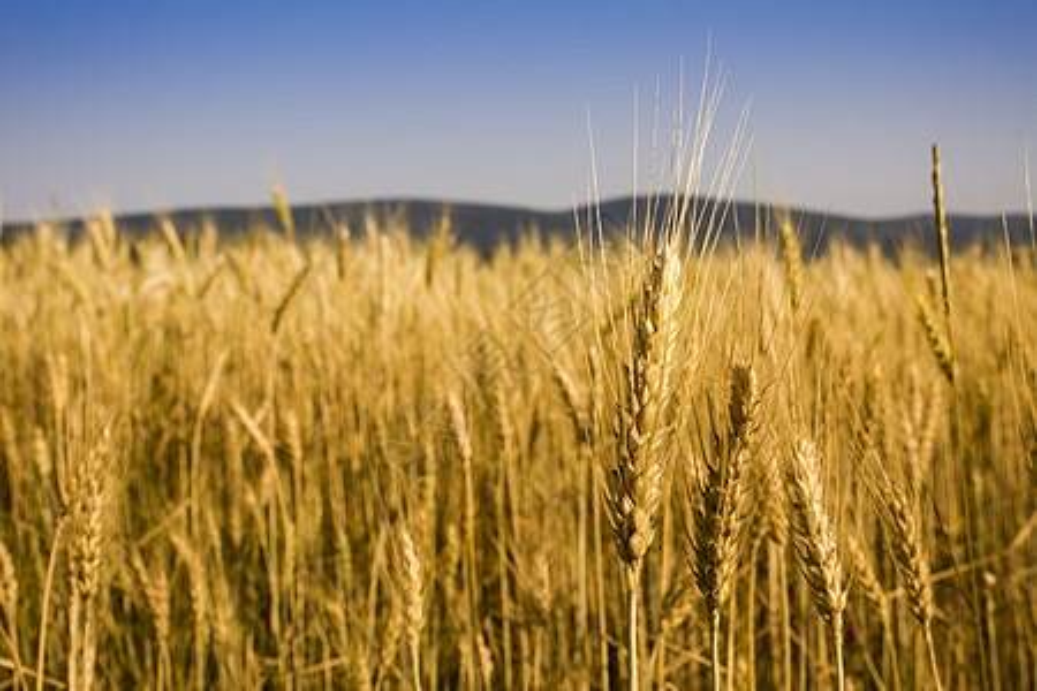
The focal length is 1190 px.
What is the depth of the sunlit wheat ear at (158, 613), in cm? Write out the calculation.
Endpoints: (135, 547), (165, 687)
Actual span ≈ 7.5 cm
Span in the image = √((165 - 135)² + (687 - 547)²) = 143 px
Depth = focal length × actual span / span in the image = 1190 × 7.5 / 143 = 62.4 cm
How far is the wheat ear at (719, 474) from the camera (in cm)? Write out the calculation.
Endpoints: (739, 363), (707, 608)
Actual span ≈ 9.4 cm
Span in the image = √((739 - 707)² + (608 - 363)²) = 247 px
Depth = focal length × actual span / span in the image = 1190 × 9.4 / 247 = 45.3 cm
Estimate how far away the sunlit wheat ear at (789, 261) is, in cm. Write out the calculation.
Endpoints: (784, 211), (799, 307)
Actual span ≈ 5.3 cm
Span in the image = √((799 - 784)² + (307 - 211)²) = 97 px
Depth = focal length × actual span / span in the image = 1190 × 5.3 / 97 = 65.0 cm
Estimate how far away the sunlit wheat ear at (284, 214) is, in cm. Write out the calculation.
Endpoints: (274, 184), (292, 238)
Actual span ≈ 5.1 cm
Span in the image = √((292 - 274)² + (238 - 184)²) = 57 px
Depth = focal length × actual span / span in the image = 1190 × 5.1 / 57 = 106.5 cm
